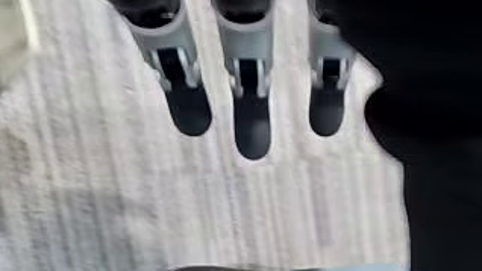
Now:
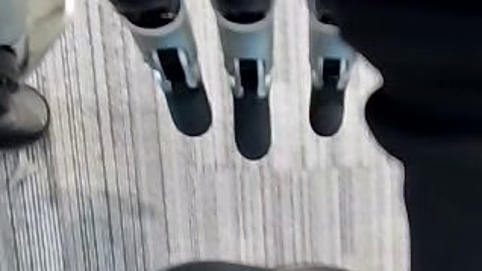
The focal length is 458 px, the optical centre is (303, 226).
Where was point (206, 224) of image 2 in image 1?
[173, 234]
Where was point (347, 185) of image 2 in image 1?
[319, 175]
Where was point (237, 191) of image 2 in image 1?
[201, 195]
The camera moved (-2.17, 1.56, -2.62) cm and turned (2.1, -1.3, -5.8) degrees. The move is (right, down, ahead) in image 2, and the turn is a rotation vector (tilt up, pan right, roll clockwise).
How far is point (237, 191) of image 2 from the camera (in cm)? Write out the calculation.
Same point in image 1: (201, 195)
Lens distortion: small
With the camera's turn undone = (201, 195) rotated by (-2.1, 1.3, 5.8) degrees = (215, 202)
Parallax in x = 215 - 237 = -22 px
Pixels from centre = 215 - 303 = -88 px
Depth = (focal length × move right - pixels from centre × move ahead) / parallax = (458 × (-2.17) - (-88) × (-2.62)) / (-22) = (-993.86 - 230.56) / (-22) = -1224.42 / (-22) = 55.7 cm
